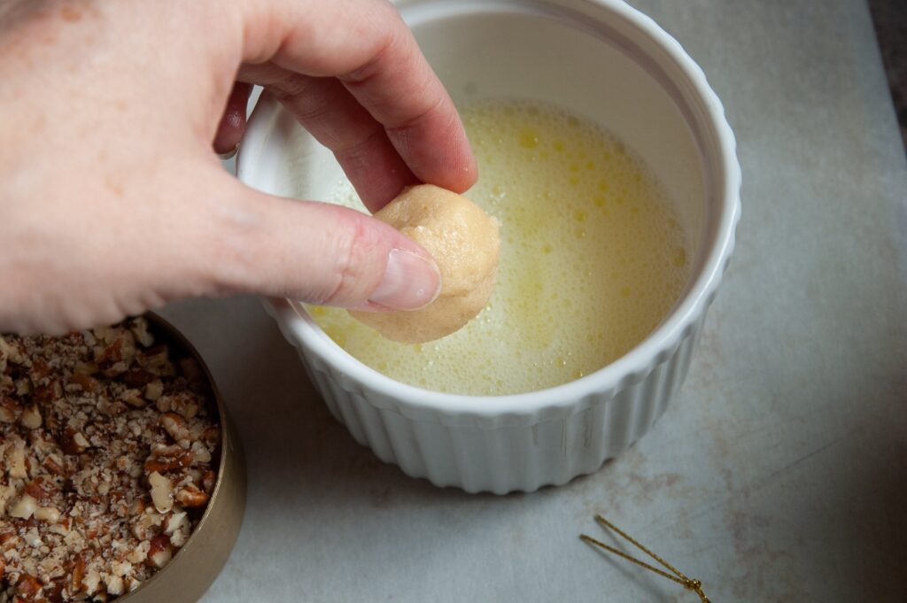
Q: Range to the cookie dough ball @ column 452, row 257?
A: 28.7 cm
Q: Range to the spot at column 878, row 140?
A: 36.3 cm
Q: Range to the spot at column 147, row 86?
A: 23.9 cm
Q: Range to the spot at column 670, row 134?
A: 30.7 cm
Q: Range to the spot at column 375, row 250?
A: 26.1 cm
Q: What's the length of the vector from the cookie dough ball @ column 452, row 257 to the spot at column 147, row 86?
A: 7.3 cm
Q: Between the spot at column 670, row 134 and the spot at column 375, row 250, how far is it?
A: 7.8 cm
